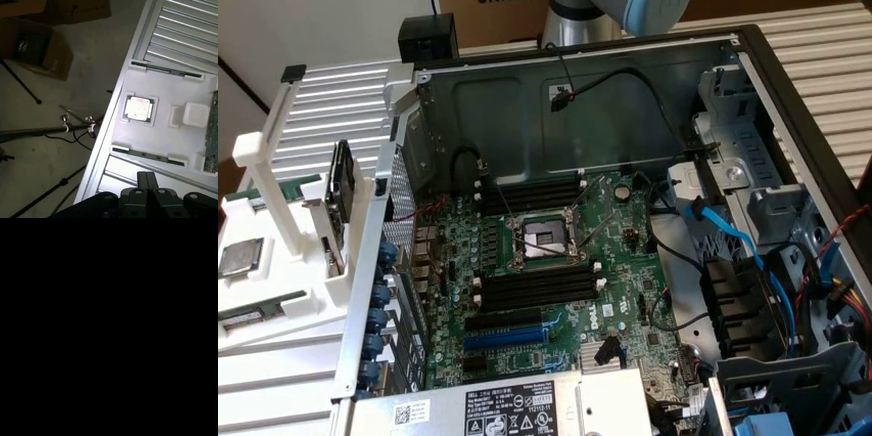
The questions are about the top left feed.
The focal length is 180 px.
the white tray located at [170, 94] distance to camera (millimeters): 365
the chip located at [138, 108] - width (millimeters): 53
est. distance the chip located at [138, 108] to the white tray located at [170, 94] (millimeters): 71
